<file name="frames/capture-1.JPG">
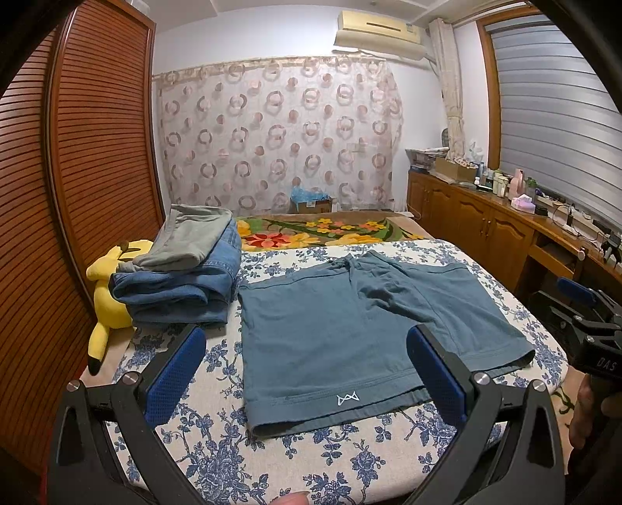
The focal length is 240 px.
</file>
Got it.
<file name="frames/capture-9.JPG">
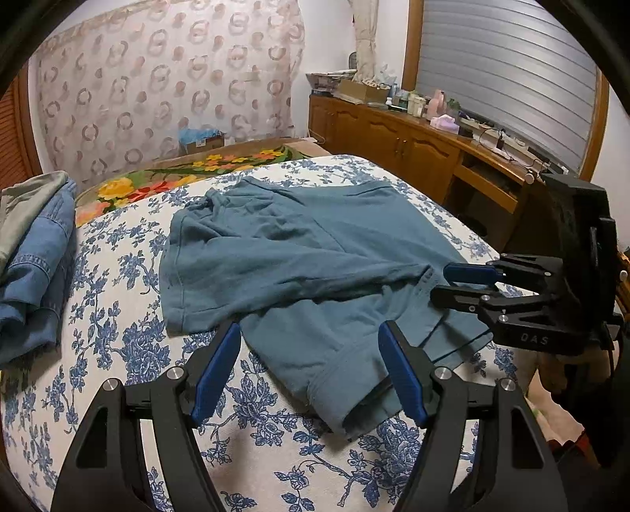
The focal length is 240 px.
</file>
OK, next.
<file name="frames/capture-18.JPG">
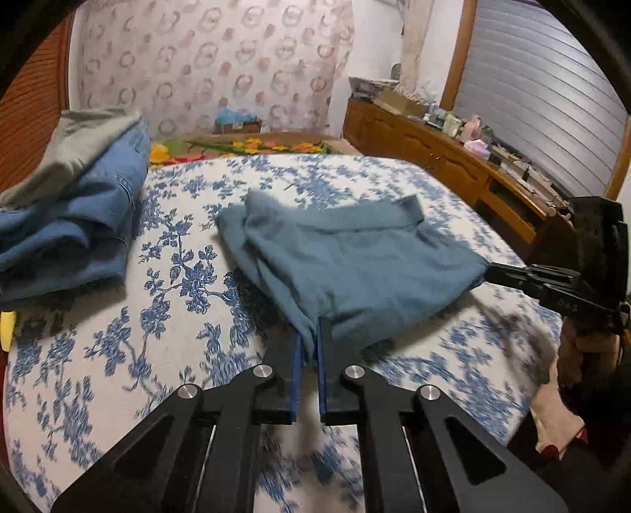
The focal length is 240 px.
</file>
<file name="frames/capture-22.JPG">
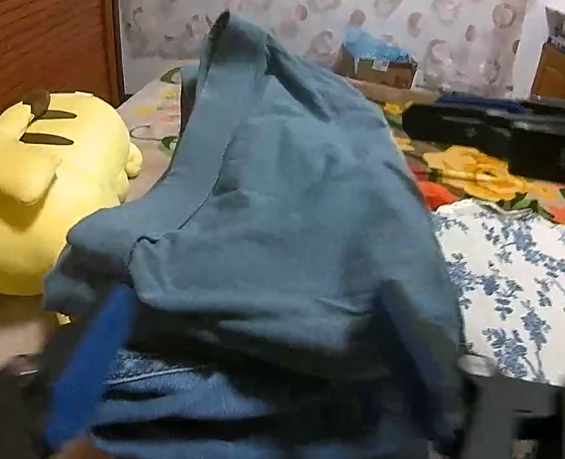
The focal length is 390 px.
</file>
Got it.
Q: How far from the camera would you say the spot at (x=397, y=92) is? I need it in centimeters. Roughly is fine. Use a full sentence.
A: From the lens, the spot at (x=397, y=92) is about 130 centimetres away.
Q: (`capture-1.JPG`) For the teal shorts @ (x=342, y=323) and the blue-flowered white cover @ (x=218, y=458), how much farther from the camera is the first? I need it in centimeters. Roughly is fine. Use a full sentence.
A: The range offset of the teal shorts @ (x=342, y=323) beyond the blue-flowered white cover @ (x=218, y=458) is 17 centimetres.
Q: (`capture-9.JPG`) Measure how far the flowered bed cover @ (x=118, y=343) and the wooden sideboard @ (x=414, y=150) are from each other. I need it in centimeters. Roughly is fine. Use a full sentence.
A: Taking depth into account, the flowered bed cover @ (x=118, y=343) and the wooden sideboard @ (x=414, y=150) are 150 centimetres apart.
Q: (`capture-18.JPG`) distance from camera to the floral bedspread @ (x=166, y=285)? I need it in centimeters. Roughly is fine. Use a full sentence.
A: Along the camera's viewing axis, the floral bedspread @ (x=166, y=285) is 17 centimetres out.
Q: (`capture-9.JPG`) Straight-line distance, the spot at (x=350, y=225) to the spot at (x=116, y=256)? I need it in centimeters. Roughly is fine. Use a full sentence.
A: Going straight from the spot at (x=350, y=225) to the spot at (x=116, y=256) covers 28 centimetres.
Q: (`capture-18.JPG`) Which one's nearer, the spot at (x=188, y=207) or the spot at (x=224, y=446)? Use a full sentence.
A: Looking at the spot at (x=188, y=207) and the spot at (x=224, y=446), the camera sits closer to the spot at (x=224, y=446).
